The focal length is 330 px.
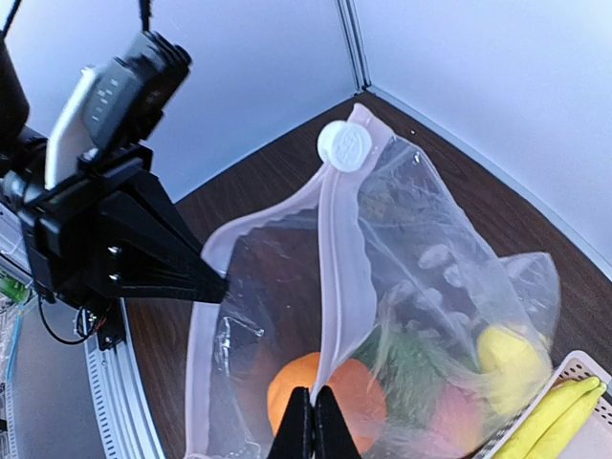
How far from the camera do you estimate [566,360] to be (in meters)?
0.25

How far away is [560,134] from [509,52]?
140mm

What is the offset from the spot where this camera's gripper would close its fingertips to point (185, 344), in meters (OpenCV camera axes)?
(-0.203, 0.133, 0.379)

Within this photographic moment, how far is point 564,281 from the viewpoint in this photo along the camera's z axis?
1.201 ft

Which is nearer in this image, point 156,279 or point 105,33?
point 156,279

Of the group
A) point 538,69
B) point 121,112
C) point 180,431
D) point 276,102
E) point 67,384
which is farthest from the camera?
point 276,102

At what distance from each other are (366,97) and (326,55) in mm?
136

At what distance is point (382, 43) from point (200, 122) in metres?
0.43

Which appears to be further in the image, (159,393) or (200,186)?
(200,186)

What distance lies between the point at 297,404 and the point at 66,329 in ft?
2.40

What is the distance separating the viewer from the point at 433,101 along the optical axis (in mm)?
596

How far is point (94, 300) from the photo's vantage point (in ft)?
1.68

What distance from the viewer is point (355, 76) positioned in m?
0.76

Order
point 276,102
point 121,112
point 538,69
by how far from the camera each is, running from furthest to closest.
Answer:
point 276,102, point 538,69, point 121,112

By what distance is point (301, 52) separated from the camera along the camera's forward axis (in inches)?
25.56

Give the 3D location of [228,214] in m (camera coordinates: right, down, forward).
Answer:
(-0.158, -0.025, 0.608)

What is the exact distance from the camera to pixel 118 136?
11.9 centimetres

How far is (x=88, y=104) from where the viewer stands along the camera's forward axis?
0.11 metres

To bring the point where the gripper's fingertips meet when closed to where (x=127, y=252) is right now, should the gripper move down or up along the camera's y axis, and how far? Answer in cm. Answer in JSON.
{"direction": "up", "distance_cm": 4.1}

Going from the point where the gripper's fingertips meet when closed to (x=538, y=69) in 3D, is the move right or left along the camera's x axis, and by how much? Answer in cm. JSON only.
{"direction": "right", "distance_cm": 31.1}

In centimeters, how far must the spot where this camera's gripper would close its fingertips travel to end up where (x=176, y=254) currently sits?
9.9

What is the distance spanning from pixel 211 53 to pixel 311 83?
0.828 feet

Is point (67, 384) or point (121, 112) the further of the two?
point (67, 384)

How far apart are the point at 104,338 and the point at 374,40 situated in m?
0.83

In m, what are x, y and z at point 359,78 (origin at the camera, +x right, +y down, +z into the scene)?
(0.122, -0.376, 0.758)

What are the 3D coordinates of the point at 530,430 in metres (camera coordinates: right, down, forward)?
(0.245, 0.227, 0.254)

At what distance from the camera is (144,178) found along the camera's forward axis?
0.542 ft
